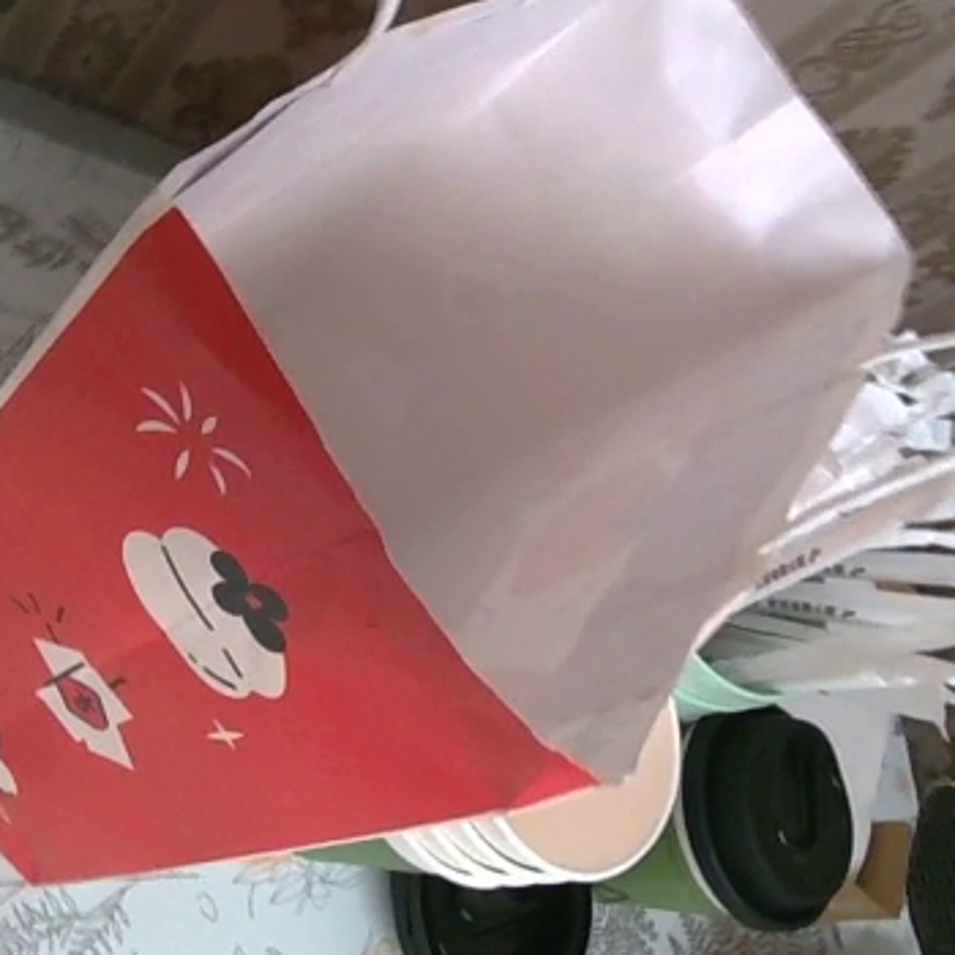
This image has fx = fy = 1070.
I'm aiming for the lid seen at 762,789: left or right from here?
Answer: right
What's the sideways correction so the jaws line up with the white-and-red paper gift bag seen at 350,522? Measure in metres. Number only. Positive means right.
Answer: -0.008
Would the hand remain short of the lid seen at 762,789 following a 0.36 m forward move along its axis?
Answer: No
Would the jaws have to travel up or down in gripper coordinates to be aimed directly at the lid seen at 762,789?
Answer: down
